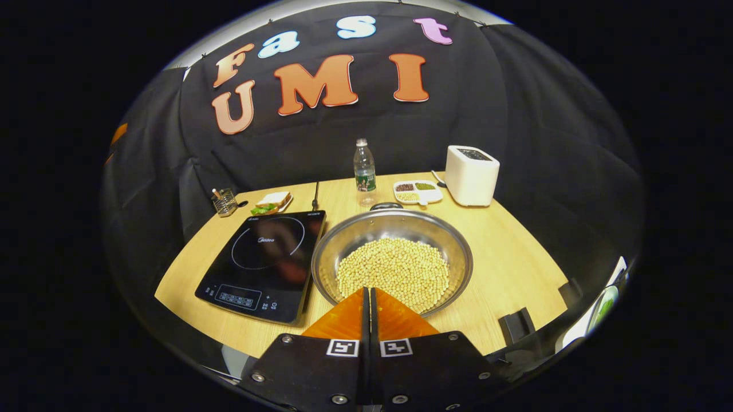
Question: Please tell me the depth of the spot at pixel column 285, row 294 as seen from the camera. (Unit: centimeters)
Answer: About 24.4 centimeters.

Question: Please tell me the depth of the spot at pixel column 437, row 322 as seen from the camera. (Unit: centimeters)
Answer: About 22.2 centimeters.

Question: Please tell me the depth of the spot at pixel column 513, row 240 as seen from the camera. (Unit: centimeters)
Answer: About 34.4 centimeters.

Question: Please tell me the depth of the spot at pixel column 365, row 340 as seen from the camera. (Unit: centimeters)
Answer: About 7.4 centimeters.

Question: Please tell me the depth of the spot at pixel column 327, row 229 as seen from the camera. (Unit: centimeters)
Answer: About 48.4 centimeters.

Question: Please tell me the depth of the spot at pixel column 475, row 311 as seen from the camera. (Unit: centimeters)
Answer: About 22.2 centimeters.

